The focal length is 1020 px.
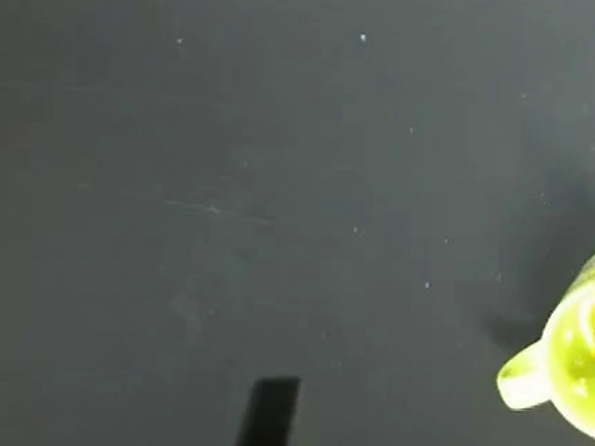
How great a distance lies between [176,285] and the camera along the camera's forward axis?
69.0 centimetres

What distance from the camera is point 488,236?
23.64 inches

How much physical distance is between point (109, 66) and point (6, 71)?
0.079 meters

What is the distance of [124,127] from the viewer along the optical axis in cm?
68.0

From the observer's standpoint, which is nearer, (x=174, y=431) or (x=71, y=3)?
(x=71, y=3)

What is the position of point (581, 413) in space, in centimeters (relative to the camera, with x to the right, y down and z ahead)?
(14.9, 9.9, 51.8)

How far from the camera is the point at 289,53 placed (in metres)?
0.625

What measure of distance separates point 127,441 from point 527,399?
32.1 cm

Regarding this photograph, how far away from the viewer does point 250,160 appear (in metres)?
0.650

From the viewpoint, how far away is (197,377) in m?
0.702

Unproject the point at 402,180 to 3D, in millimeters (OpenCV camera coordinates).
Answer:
(63, -25, 614)

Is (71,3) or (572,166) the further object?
(71,3)

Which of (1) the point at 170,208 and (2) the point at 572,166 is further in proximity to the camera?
(1) the point at 170,208

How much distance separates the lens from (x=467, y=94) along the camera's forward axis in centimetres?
58.7

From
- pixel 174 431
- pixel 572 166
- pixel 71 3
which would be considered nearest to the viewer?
pixel 572 166

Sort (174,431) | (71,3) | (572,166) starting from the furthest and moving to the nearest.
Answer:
(174,431) > (71,3) > (572,166)

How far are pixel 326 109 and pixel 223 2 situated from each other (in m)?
0.090

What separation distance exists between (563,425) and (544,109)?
7.62 inches

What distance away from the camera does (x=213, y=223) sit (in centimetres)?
67.0

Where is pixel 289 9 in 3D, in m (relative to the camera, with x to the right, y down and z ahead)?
(-0.004, -0.126, 0.619)

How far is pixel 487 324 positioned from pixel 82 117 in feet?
0.970

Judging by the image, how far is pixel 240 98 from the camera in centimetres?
64.4

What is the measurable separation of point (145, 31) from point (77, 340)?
0.224 metres
